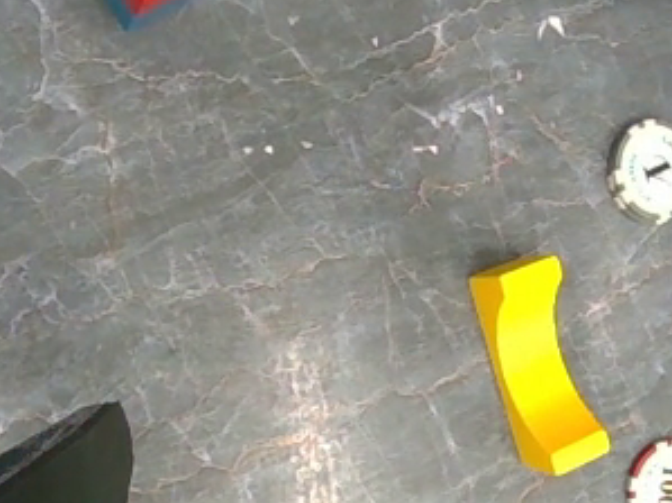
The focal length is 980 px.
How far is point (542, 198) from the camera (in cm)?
37.2
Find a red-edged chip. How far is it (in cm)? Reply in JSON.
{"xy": [659, 470], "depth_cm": 39.2}
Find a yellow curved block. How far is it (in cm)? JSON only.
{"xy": [560, 436], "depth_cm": 35.2}
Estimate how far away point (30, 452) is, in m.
0.118
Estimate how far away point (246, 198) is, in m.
0.325
